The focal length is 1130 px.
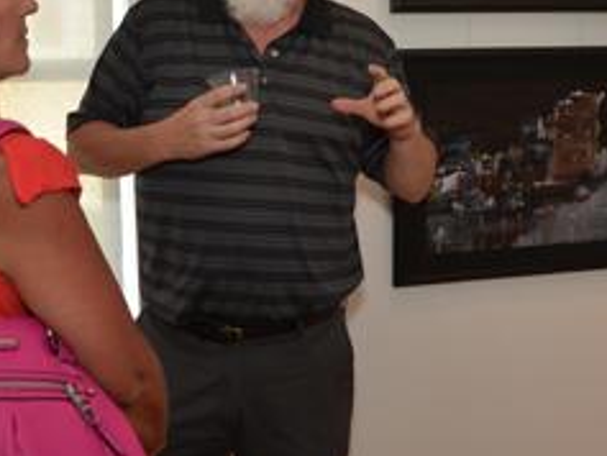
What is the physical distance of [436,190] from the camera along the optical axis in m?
2.97

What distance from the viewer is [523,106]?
3.01 metres

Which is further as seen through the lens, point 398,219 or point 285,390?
point 398,219

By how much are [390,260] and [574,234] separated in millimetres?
549

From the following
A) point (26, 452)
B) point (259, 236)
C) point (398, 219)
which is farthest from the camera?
point (398, 219)

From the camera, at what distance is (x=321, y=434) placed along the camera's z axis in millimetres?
2532

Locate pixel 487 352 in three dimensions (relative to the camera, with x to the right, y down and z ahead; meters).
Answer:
(0.51, 0.34, 3.12)

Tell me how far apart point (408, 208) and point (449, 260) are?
0.20 m

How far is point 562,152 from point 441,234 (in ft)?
1.36

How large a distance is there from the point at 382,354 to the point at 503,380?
0.37 m

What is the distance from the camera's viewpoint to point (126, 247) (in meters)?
2.88

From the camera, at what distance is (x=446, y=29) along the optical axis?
9.66 ft

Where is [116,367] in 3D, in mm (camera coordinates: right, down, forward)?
(-229, 172, 1431)

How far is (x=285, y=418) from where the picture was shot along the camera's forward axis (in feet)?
8.19

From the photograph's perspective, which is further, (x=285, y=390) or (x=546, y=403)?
(x=546, y=403)

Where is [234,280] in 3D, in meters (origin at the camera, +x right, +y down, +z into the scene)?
(-0.14, 0.11, 2.40)

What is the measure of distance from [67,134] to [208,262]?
433 mm

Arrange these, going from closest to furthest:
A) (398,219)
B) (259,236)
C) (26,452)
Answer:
(26,452)
(259,236)
(398,219)

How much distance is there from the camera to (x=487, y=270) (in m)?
3.06

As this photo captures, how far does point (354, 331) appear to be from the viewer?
3.00 metres

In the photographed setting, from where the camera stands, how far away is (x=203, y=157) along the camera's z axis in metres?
2.38

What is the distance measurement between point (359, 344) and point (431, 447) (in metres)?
0.37
